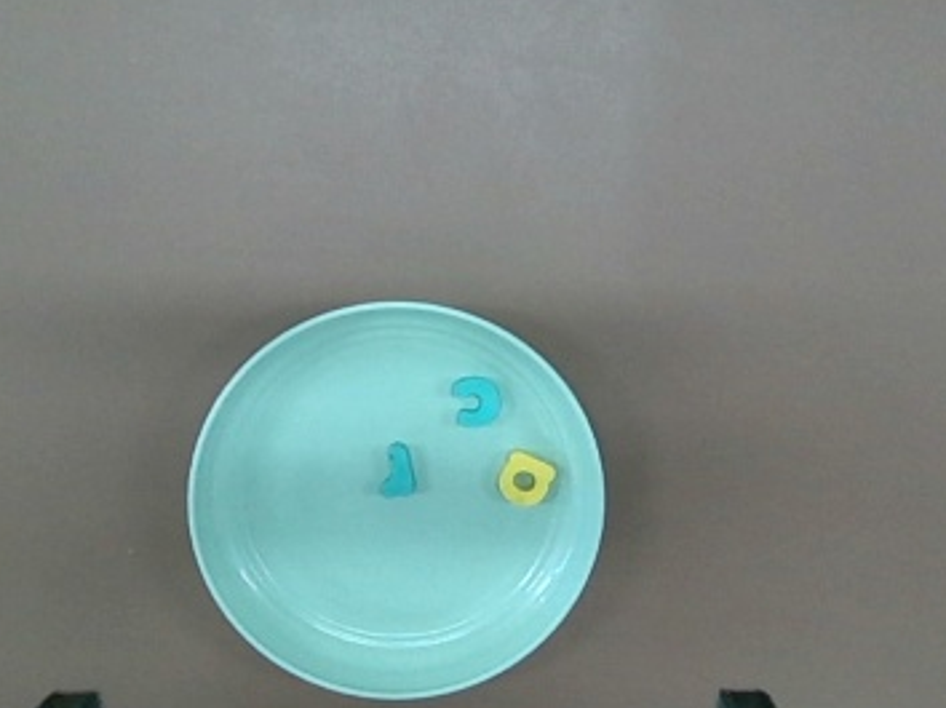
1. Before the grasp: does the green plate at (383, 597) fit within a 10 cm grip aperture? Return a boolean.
false
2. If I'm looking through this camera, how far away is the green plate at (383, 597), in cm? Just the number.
51.8
